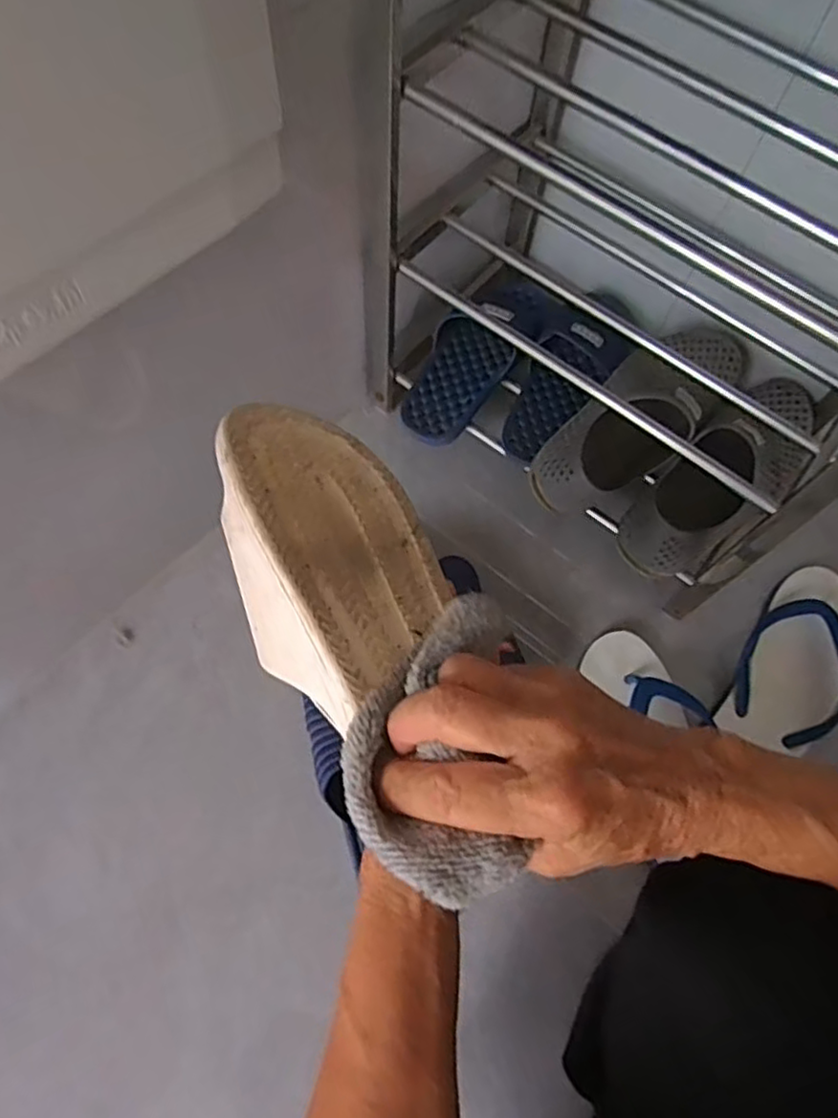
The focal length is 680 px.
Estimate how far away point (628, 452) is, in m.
0.603
